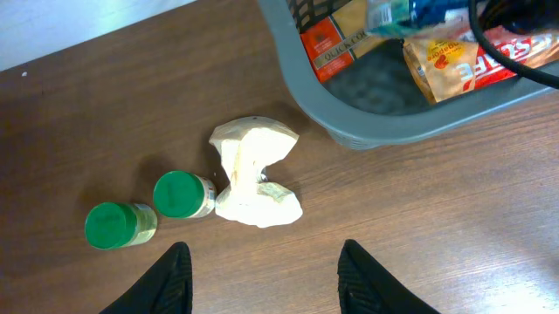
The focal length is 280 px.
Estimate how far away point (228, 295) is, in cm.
43.7
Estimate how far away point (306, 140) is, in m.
0.46
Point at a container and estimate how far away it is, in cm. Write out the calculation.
Location: (120, 223)
Opposite edges: (120, 203), (120, 247)
Apparent size = 247 − 203 = 44 px
Real size ≈ 6.1 cm
Distance = focal length × real size ÷ apparent size = 280 × 6.1 ÷ 44 = 38.8 cm
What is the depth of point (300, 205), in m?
0.45
